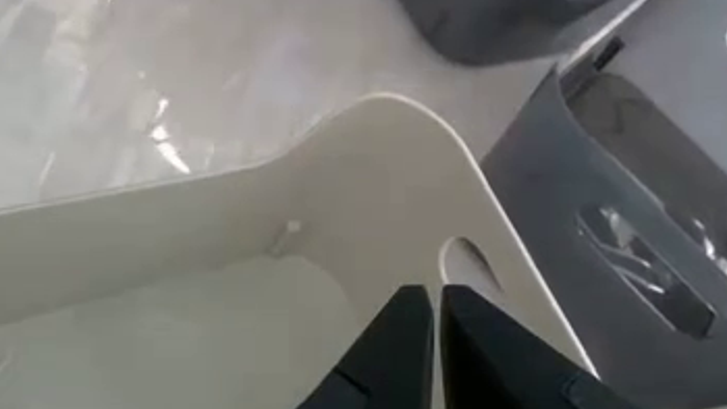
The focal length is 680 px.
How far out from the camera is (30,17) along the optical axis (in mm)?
248

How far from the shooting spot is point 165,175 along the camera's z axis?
236mm

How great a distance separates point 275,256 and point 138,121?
0.069m

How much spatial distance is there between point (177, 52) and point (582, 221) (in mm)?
164

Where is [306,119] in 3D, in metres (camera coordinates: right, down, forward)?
(-0.023, -0.034, 0.273)

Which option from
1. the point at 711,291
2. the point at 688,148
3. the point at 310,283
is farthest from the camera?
the point at 688,148

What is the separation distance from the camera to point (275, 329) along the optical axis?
0.221 metres

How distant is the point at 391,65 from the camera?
0.309 metres

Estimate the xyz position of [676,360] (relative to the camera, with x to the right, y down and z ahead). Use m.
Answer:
(0.101, 0.050, 0.214)

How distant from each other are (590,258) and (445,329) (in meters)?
0.142

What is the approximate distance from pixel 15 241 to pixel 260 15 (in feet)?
0.542

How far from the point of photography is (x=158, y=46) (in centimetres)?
26.4

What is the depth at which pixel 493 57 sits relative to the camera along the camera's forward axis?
1.093 ft

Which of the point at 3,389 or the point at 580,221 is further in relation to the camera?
the point at 580,221

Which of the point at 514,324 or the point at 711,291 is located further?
the point at 711,291

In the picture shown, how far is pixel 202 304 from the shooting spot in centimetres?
21.6

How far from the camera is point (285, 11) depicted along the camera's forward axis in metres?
0.301

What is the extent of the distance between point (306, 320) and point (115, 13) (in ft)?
0.462

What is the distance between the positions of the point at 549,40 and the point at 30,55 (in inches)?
9.38

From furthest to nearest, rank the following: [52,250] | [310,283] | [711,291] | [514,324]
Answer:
[310,283]
[711,291]
[52,250]
[514,324]

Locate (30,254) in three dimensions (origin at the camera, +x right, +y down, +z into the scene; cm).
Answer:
(-8.1, 1.2, 16.7)

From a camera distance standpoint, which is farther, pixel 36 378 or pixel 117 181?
pixel 117 181

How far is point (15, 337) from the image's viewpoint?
0.191 metres
